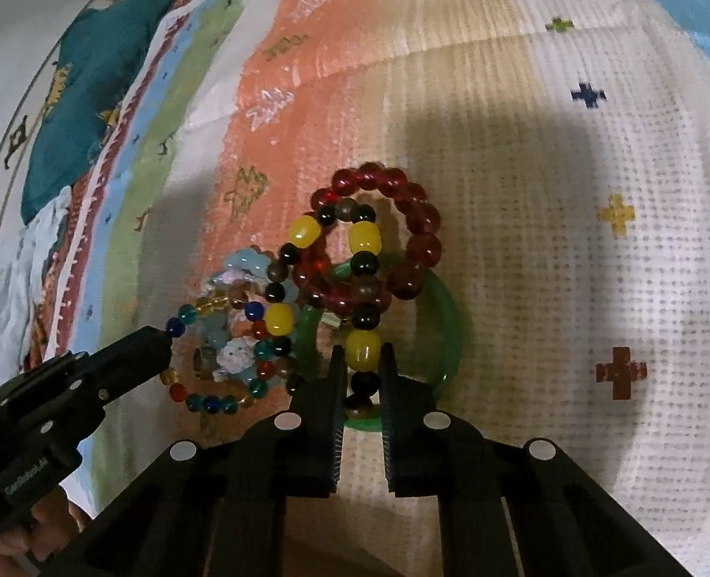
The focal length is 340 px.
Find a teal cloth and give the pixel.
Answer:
[93, 81]

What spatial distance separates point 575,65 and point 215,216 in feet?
0.742

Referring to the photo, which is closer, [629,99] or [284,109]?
[629,99]

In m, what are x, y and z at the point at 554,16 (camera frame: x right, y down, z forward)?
(0.109, -0.148, 0.115)

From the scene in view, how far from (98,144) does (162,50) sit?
0.207m

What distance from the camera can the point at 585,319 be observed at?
99mm

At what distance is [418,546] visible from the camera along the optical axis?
4.26 inches

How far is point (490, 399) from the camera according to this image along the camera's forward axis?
11.0 cm

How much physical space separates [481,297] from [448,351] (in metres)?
0.023

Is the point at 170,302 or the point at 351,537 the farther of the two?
the point at 170,302

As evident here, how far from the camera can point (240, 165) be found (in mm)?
205

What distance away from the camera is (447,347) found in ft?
0.396

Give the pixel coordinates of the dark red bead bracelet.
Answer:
[402, 214]

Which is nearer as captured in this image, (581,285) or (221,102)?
(581,285)

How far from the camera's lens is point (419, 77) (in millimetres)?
151

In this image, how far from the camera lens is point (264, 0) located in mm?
274

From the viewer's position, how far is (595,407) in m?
0.090

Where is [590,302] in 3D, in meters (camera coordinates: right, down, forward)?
(0.083, 0.006, 0.099)

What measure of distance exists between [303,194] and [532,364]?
0.134 metres

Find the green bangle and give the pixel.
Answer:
(451, 318)
